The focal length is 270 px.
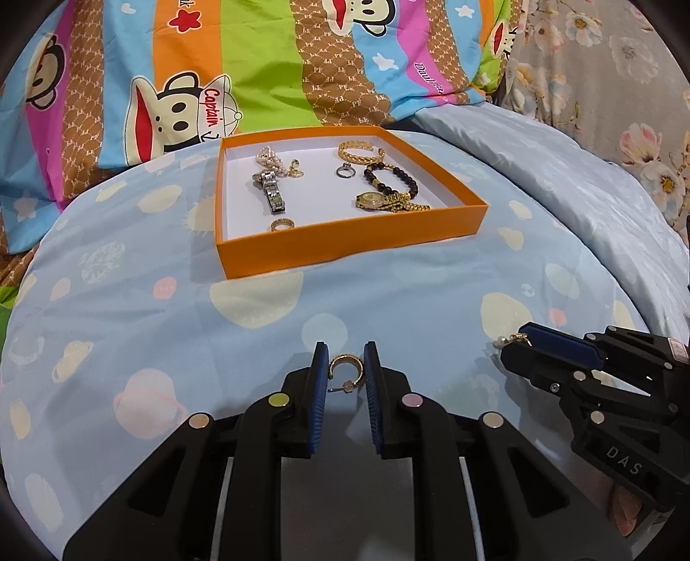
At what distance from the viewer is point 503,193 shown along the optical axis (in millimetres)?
291

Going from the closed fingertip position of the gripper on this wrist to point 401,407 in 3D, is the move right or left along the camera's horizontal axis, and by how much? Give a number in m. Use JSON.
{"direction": "right", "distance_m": 0.018}

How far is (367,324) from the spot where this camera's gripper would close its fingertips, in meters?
0.023

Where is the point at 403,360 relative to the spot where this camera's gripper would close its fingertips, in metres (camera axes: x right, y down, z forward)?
(0.031, 0.008, 0.003)

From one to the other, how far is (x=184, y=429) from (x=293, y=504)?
0.061m

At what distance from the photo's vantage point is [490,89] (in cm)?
71.3

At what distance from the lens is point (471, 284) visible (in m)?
0.173

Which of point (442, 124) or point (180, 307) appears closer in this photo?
point (180, 307)

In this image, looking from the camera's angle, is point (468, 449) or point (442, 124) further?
point (442, 124)

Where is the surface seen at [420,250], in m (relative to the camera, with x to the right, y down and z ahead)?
(0.056, -0.022, 0.189)

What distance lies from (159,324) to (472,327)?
19.1cm

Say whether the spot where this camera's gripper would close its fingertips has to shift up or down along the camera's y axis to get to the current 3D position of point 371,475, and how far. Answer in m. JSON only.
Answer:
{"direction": "down", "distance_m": 0.050}

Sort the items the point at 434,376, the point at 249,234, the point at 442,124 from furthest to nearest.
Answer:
the point at 442,124, the point at 249,234, the point at 434,376

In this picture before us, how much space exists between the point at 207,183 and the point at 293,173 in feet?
0.300

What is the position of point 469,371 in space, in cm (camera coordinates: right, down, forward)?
(6.9, 5.0, 13.0)

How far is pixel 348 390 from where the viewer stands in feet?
0.396

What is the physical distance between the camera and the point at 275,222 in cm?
19.4

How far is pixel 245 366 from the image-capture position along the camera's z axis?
0.123m

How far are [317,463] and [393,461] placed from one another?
0.034 m

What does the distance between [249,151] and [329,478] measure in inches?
12.63

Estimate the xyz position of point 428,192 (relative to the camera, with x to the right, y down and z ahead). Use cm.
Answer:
(8.7, -9.1, 25.5)

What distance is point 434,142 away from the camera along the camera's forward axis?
395 millimetres

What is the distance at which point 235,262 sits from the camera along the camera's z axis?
0.477 feet

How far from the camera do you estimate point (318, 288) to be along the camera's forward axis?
156 millimetres

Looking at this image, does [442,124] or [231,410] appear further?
[442,124]

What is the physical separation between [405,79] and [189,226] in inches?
22.10

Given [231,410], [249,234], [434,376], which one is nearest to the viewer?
[231,410]
